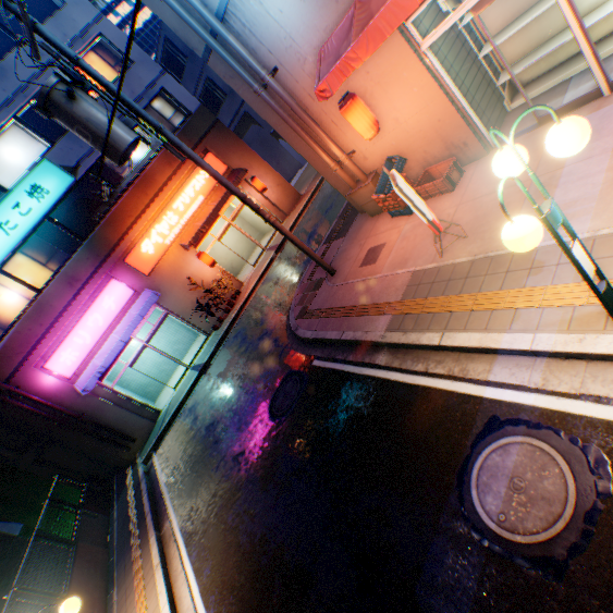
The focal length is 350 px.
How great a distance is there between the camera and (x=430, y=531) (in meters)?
3.91

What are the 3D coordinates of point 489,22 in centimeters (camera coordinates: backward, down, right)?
(-697, -563, 365)

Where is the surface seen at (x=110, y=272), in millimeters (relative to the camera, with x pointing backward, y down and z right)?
(-16194, -1488, -8788)

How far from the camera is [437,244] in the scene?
685 cm

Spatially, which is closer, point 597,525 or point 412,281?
point 597,525

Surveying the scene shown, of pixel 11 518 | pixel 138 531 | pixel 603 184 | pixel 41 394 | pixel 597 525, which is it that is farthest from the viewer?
pixel 11 518

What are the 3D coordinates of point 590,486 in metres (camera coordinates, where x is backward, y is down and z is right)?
(-3.02, 1.65, 2.61)

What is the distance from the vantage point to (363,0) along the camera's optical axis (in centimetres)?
585

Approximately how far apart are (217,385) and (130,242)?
8.14 m

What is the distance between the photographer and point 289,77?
818cm

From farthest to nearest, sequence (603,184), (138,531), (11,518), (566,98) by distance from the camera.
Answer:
1. (11,518)
2. (138,531)
3. (566,98)
4. (603,184)

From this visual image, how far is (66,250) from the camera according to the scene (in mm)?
15819

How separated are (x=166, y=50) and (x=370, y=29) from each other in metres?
25.1

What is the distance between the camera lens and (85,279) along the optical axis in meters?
15.5

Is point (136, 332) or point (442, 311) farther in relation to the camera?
point (136, 332)

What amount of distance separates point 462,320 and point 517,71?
5591 mm

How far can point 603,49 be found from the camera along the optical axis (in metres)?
6.10

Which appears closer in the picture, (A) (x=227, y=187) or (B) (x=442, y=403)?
(B) (x=442, y=403)

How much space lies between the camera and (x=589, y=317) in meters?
3.70

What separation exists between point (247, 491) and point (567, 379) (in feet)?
21.1

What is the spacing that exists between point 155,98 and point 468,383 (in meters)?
19.3

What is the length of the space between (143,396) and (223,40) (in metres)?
17.2

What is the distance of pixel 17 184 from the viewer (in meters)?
14.6
